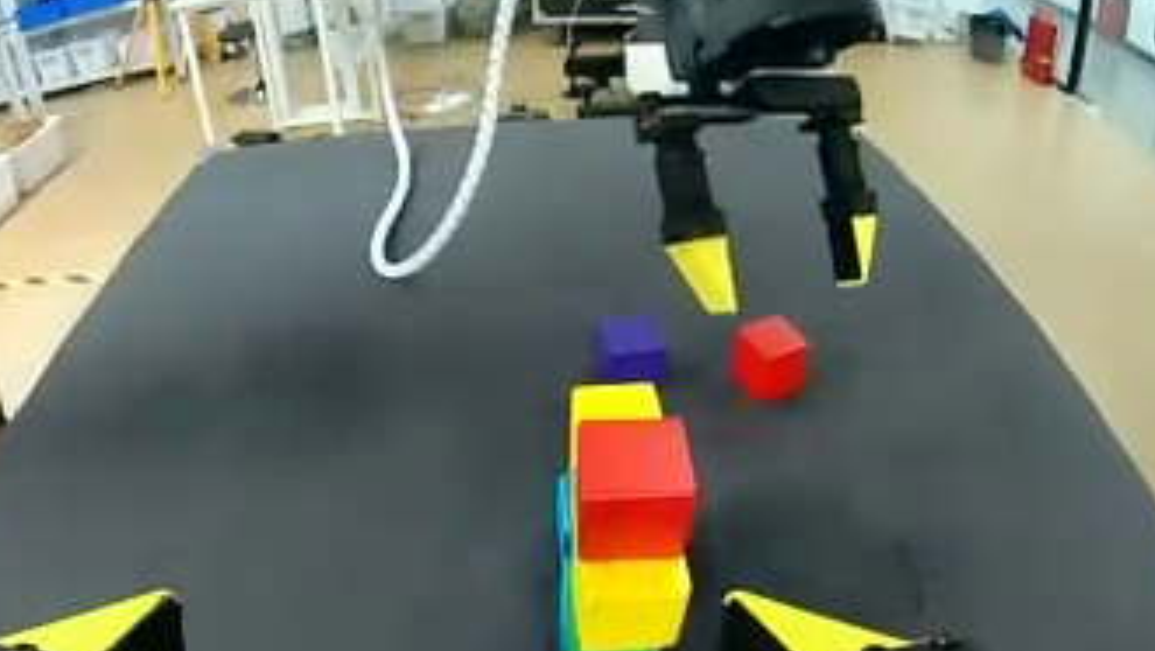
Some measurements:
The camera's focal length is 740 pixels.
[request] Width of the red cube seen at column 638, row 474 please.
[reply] Around 3.3 centimeters, I'd say.
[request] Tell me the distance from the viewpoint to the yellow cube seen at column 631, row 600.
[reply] The yellow cube seen at column 631, row 600 sits about 19.6 centimeters away.
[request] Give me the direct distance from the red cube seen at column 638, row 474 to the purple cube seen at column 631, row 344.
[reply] Roughly 19.3 centimeters in a straight line.
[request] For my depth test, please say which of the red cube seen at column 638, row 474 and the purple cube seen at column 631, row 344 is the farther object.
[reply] The purple cube is further.
